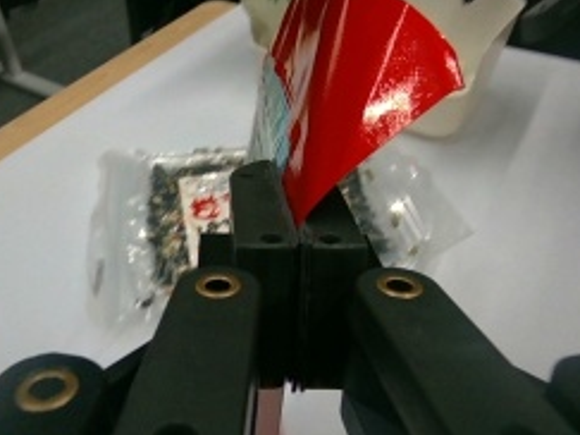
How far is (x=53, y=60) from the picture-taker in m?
1.97

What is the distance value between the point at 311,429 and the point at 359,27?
0.816ft

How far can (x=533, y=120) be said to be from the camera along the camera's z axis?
527 millimetres

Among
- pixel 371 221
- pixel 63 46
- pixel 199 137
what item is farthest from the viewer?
pixel 63 46

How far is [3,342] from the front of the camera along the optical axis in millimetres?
324

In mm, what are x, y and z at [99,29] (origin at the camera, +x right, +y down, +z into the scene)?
(-821, -805, 2173)

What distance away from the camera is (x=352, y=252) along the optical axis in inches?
3.43

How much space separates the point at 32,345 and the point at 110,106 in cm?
29.2

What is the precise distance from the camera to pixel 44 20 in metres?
2.25

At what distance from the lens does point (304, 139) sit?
10.4cm

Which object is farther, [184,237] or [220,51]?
[220,51]

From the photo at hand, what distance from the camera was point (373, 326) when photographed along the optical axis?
7.4 cm

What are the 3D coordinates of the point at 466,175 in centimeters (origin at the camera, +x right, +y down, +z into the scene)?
(15.1, -3.6, 46.4)

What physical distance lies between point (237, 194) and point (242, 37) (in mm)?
598

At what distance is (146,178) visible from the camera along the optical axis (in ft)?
1.41

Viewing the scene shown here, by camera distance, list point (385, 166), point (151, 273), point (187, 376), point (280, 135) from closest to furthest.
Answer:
point (187, 376)
point (280, 135)
point (151, 273)
point (385, 166)

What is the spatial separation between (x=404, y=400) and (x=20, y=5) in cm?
275.2

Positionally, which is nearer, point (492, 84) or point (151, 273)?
point (151, 273)

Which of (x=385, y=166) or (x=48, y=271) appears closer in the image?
(x=48, y=271)

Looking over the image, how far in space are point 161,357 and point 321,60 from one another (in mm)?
66

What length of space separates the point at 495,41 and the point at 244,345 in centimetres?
48.5

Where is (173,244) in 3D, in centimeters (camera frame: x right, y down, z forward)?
(-8.6, 2.0, 37.4)

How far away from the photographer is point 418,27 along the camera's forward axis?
97mm
